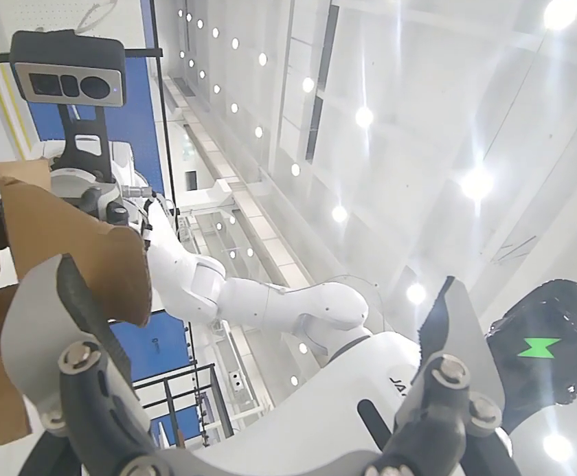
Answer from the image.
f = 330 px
1. What's the range from the camera to the carton at (77,251)? Tell me briefly.
About 0.12 meters from the camera.
2. How far is the spot at pixel (288,187) from where the picture was taken? Tell me briefly.
The spot at pixel (288,187) sits about 7.04 meters away.
3. Is the spot at pixel (483,468) at a shallower depth than the spot at pixel (251,442)? Return a boolean.
true
4. Estimate how far from the lens the spot at pixel (174,353) is. Tell me briefly.
The spot at pixel (174,353) sits about 4.64 meters away.
